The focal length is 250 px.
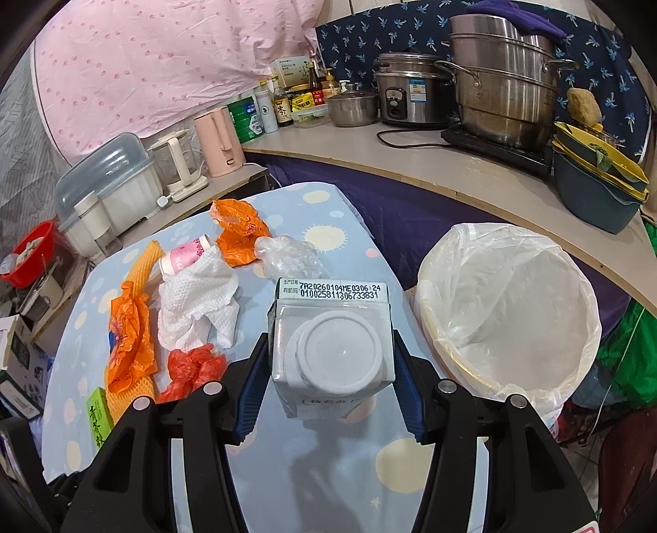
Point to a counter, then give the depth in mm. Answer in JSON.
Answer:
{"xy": [411, 164], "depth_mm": 464}

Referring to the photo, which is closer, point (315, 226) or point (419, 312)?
point (419, 312)

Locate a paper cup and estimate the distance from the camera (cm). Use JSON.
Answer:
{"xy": [185, 254], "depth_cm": 32.8}

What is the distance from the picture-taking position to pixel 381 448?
17.6 centimetres

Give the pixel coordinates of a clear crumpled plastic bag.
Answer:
(288, 254)

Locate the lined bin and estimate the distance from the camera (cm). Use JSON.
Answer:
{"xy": [509, 308], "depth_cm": 35.6}

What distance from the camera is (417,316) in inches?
10.29

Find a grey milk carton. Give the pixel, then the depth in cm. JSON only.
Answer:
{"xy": [333, 349], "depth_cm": 8.1}

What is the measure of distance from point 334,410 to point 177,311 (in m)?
0.221

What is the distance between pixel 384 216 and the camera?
64.2 centimetres

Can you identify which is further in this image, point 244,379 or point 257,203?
point 257,203

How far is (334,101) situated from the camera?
2.343ft

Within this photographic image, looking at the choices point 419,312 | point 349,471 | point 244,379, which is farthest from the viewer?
point 419,312

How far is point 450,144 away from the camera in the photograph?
0.534m

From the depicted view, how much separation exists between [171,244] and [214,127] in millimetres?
487

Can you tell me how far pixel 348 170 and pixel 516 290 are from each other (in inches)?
19.35

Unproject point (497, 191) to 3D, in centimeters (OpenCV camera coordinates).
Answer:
(29.1, -14.7, 35.7)

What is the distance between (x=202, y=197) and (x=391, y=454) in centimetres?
78.5

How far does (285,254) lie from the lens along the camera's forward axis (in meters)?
0.299

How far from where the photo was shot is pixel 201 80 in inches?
27.26

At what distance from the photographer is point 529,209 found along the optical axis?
0.311 meters

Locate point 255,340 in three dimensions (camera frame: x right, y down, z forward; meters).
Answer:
(-0.083, 0.072, 0.268)
